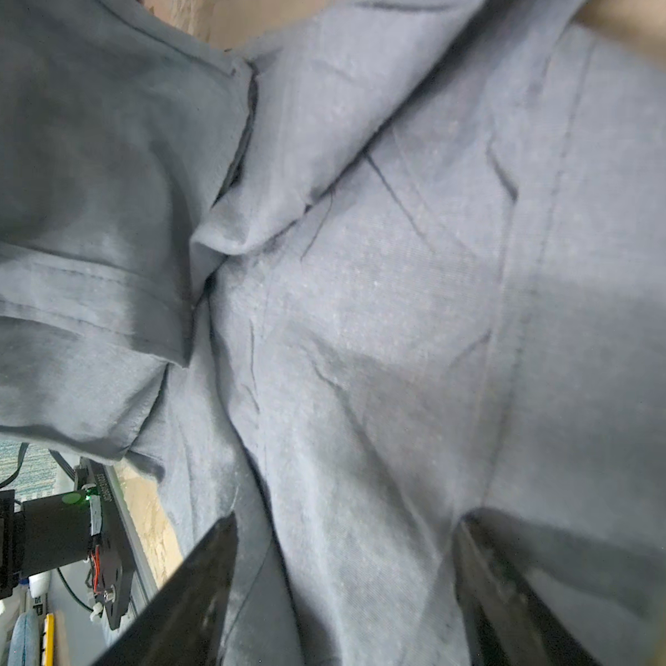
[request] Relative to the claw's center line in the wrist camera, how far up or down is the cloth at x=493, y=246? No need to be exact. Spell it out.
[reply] Sixty-four millimetres up.
